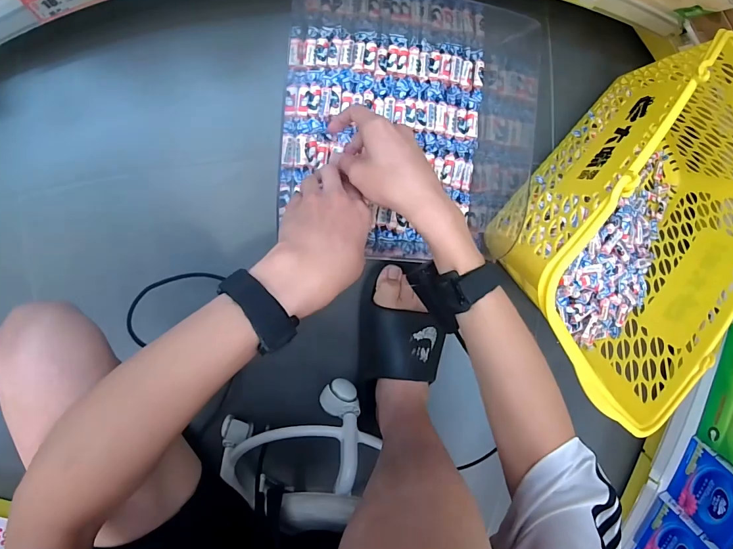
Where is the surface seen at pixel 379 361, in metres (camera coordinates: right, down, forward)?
(0.017, 0.111, 0.511)

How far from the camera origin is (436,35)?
0.44 meters

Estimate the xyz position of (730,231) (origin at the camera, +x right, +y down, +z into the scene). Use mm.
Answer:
(545, -79, 418)

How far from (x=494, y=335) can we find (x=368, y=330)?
0.802ft

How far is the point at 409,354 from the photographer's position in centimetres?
49.7

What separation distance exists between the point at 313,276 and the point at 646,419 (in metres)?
0.43

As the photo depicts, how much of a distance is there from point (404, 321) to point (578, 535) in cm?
33.0

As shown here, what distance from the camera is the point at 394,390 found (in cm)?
47.7

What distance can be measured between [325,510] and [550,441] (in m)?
0.27

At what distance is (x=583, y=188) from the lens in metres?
0.37

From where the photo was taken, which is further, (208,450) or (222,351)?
(208,450)

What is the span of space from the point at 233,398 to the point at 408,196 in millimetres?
403

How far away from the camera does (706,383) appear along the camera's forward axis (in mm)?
528

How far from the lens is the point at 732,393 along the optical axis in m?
0.48

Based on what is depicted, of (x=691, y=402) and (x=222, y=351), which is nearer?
(x=222, y=351)

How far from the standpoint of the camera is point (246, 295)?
264 millimetres

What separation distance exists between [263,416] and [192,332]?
0.35 m

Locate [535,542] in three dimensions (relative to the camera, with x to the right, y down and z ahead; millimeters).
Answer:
(133, 205, 242)

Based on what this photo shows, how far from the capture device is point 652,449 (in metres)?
0.68

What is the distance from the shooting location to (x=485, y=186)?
50.8 centimetres
